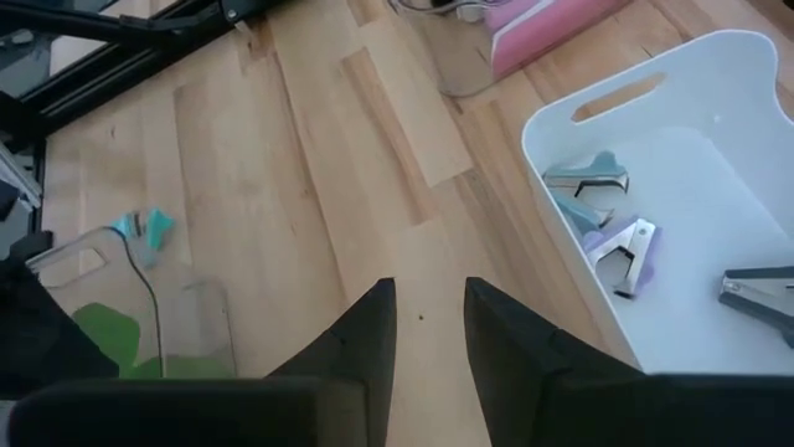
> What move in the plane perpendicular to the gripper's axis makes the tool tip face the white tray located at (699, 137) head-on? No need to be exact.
0.20 meters right and 0.02 meters up
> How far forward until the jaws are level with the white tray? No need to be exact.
Approx. 0.19 meters
